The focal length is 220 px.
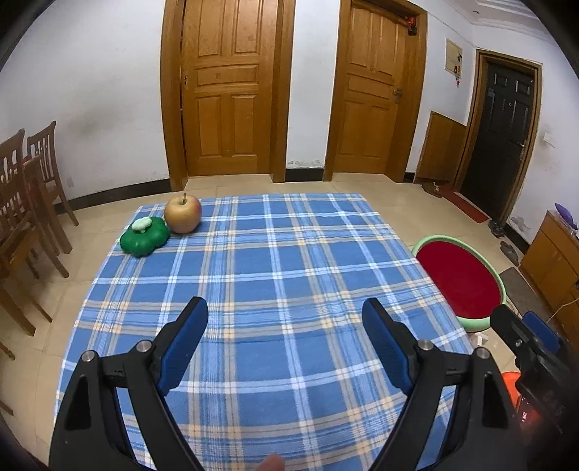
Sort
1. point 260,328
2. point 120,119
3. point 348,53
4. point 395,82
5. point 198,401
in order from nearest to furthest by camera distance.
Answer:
point 198,401
point 260,328
point 120,119
point 348,53
point 395,82

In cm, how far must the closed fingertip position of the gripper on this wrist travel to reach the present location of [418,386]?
9.2

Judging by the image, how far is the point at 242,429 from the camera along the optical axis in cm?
14.4

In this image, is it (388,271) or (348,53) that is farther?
(348,53)

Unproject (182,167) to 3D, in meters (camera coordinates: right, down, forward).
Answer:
(-0.919, -0.635, 1.730)

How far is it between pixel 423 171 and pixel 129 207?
3004 mm

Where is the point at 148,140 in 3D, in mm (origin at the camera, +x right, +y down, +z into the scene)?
(-1092, -779, 1383)

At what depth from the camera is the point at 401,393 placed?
0.560 ft

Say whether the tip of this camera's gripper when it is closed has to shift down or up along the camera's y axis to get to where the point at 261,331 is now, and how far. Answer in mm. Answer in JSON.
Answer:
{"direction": "down", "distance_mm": 69}

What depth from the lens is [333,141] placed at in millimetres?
1776

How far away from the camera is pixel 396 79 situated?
162.7 cm

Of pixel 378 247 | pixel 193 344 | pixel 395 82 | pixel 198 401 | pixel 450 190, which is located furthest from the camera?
pixel 450 190

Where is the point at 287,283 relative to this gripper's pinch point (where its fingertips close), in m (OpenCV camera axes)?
(0.001, 0.024, 0.166)

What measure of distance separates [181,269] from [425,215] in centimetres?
193.1

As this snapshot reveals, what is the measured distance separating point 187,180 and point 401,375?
84.54 inches

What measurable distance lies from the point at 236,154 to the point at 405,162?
1.74m

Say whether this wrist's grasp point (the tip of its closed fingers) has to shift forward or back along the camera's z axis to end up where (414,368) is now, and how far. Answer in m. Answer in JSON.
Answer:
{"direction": "back", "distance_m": 0.071}

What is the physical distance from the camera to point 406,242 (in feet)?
4.35

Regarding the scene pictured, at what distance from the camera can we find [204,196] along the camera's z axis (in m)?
1.64

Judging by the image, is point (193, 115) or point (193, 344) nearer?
point (193, 344)

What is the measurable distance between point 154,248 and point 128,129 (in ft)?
5.41

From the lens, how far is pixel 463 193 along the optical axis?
2.23 meters

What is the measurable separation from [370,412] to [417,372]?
0.535 feet

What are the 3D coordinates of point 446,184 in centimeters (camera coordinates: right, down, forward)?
(208.1, -71.5, 231.2)

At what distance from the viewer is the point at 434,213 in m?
1.70

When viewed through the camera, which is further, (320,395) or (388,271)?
(388,271)

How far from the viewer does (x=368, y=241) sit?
1.246 feet
